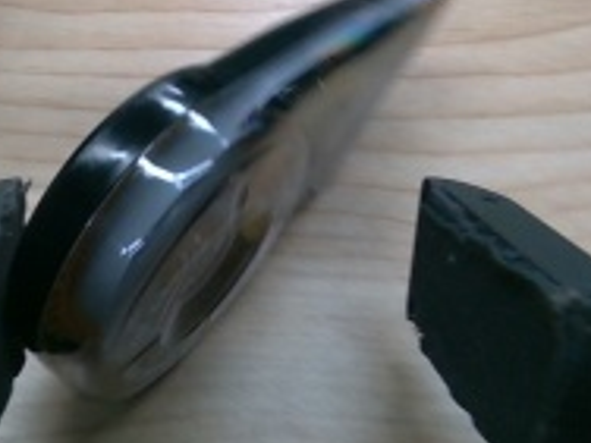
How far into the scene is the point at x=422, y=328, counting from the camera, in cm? 11.1
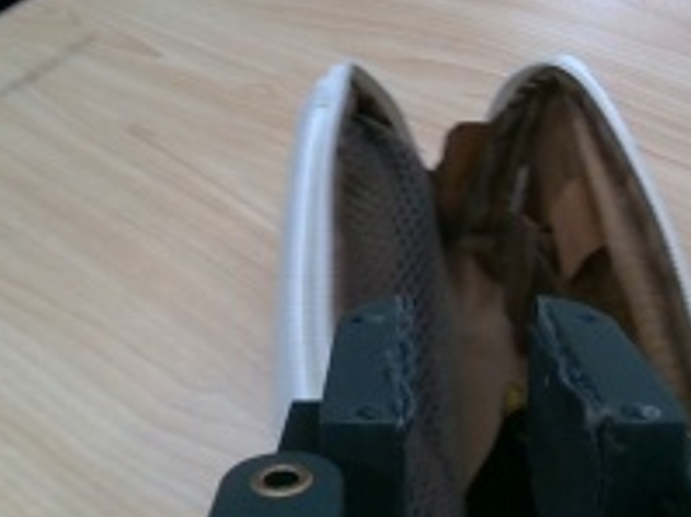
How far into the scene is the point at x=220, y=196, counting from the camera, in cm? 35.8
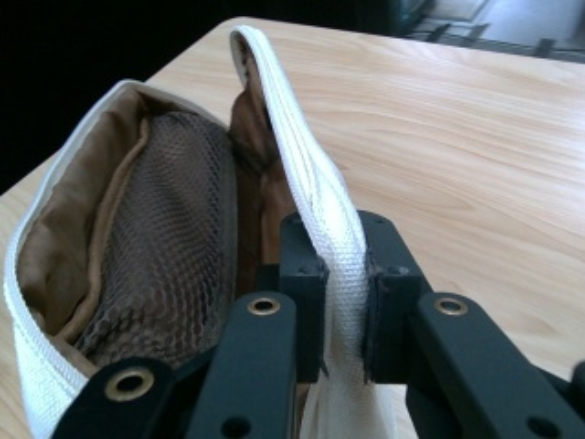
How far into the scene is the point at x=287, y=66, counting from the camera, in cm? 43.1
